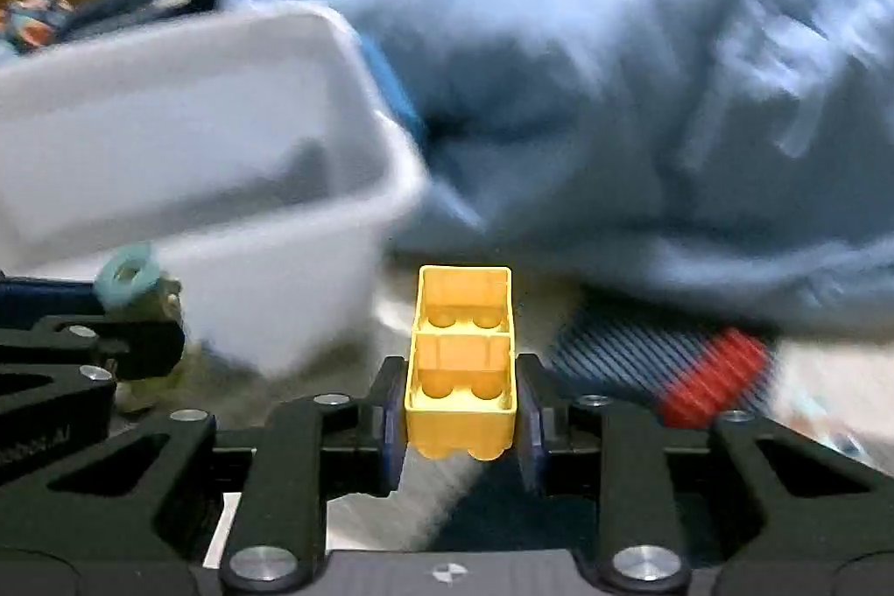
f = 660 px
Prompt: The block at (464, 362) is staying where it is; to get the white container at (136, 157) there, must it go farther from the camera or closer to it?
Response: Closer.

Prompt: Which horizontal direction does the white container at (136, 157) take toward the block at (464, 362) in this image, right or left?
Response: Right.

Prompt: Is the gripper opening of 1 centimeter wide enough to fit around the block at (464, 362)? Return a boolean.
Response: False

